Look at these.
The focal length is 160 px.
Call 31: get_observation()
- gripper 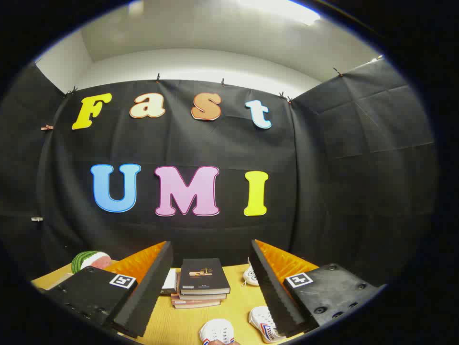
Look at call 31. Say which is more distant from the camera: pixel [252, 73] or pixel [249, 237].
pixel [252, 73]

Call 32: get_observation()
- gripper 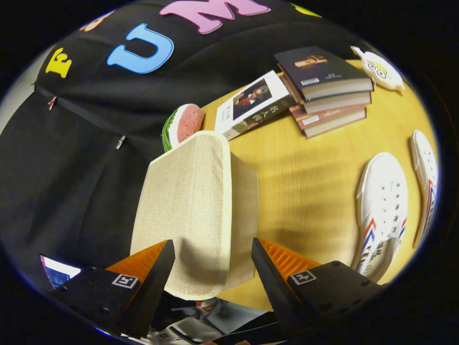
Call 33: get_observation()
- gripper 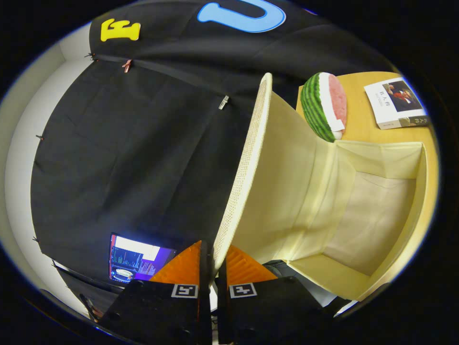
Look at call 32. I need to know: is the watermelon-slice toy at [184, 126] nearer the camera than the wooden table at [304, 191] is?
nope

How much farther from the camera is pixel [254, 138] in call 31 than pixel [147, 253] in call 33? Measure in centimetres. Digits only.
42.3

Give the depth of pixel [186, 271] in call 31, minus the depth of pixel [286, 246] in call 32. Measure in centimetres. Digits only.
22.4

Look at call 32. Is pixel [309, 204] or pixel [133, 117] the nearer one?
pixel [309, 204]

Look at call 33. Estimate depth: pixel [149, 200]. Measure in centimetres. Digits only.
79.0

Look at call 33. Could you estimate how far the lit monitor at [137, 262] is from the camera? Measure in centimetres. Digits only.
59.0

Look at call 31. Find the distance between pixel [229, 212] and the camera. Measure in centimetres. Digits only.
91.2

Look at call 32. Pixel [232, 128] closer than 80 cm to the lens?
yep

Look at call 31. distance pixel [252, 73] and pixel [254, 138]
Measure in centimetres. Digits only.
84.2

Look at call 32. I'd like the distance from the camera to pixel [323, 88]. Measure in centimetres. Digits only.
20.8

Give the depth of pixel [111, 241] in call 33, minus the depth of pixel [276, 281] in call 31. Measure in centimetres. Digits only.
45.2

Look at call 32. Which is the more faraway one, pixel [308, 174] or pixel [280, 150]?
pixel [280, 150]

